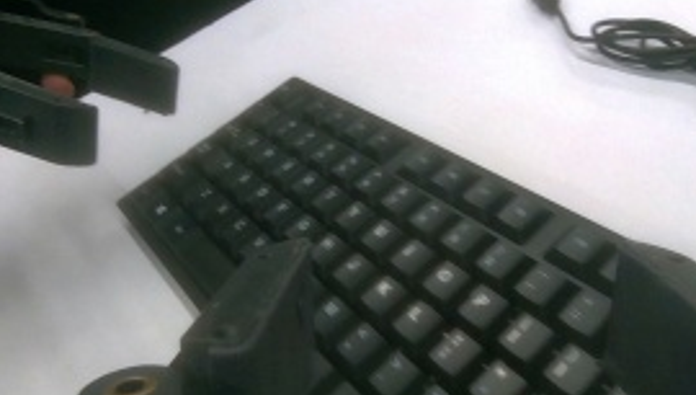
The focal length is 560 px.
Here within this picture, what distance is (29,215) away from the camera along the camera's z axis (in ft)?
1.207

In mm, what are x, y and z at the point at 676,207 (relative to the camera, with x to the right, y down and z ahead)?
(135, 4, 217)

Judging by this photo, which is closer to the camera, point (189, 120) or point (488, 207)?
point (488, 207)

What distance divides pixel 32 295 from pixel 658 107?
33.4 cm

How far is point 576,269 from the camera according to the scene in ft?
0.615

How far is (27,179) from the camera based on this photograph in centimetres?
40.2

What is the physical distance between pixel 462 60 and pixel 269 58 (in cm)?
15.3

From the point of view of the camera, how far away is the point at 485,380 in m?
0.168

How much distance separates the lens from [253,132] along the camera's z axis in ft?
1.052

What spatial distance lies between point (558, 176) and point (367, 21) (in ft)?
0.748

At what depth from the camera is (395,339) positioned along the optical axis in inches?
7.66

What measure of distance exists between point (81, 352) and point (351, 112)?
0.572 ft

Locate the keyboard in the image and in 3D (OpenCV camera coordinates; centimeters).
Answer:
[382, 251], at (1.4, 2.2, 22.3)

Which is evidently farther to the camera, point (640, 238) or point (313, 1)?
point (313, 1)

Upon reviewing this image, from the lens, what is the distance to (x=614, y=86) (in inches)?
11.22

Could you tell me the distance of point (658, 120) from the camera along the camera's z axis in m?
0.257

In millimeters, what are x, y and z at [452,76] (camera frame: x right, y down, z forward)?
(64, -73, 339)
